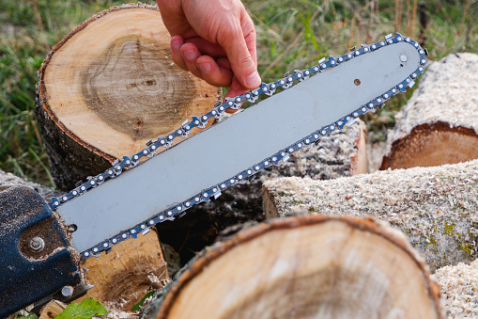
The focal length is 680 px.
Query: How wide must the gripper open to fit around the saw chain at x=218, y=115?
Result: 0.077 m
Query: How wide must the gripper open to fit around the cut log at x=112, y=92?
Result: 0.199 m
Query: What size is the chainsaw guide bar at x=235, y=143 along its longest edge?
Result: 0.400 m
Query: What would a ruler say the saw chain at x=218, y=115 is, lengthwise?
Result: 0.410 m
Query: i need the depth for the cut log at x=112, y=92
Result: 0.784 m
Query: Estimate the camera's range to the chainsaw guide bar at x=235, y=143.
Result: 0.687 m
